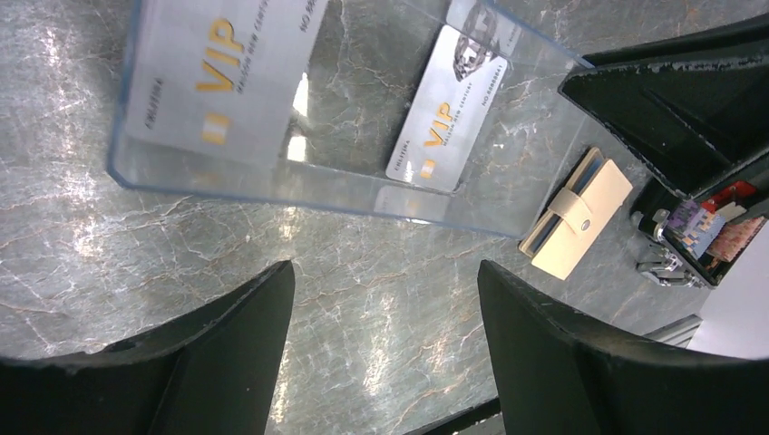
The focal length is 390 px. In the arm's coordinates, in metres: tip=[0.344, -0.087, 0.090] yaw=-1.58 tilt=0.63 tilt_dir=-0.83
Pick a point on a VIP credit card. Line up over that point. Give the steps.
VIP credit card: pixel (462, 76)
Spot straight below the gripper: (314, 192)
Gap right in the picture ≈ 0.093 m
Gap up in the picture ≈ 0.056 m
Picture right, in the arm's axes = (cos(yaw), sin(yaw)) = (cos(-1.58), sin(-1.58)) = (-0.009, -1.000)
Picture up, in the arm's axes = (-sin(yaw), cos(yaw)) = (1.000, -0.009)
Move = gap right * picture right + gap up * picture up = 0.093 * (-0.009, -1.000) + 0.056 * (1.000, -0.009) = (0.055, -0.094) m
Goal = tip + move = (0.344, -0.087) + (0.055, -0.094) = (0.399, -0.181) m
Length of the move = sqrt(0.055^2 + (-0.094)^2) = 0.109 m
Already lined up (within 0.02 m)? 0.109 >= 0.02, so no
